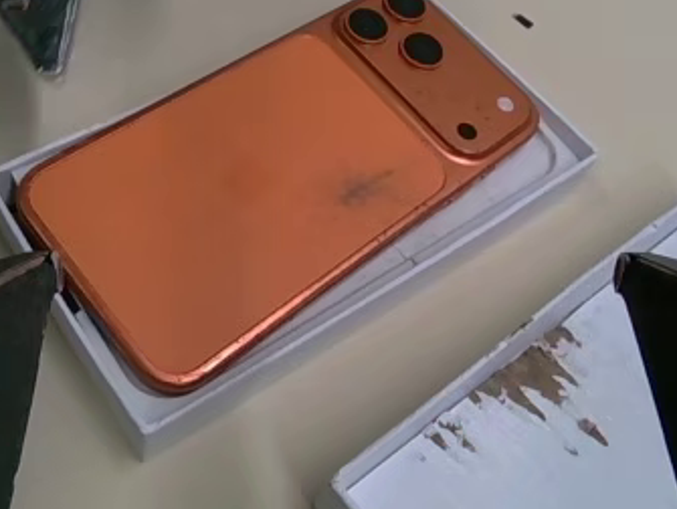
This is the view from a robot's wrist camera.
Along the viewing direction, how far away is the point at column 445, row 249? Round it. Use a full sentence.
The z-distance from the camera to the point at column 445, row 249 is 27 centimetres.
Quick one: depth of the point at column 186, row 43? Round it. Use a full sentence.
From the lens, the point at column 186, row 43 is about 32 centimetres away.
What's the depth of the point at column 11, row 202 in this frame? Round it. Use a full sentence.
In this image, the depth of the point at column 11, row 202 is roughly 26 centimetres.
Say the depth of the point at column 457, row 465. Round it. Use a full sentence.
In this image, the depth of the point at column 457, row 465 is roughly 24 centimetres.
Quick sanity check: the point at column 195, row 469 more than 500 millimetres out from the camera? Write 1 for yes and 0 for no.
0
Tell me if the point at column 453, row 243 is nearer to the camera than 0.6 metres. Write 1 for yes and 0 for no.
1
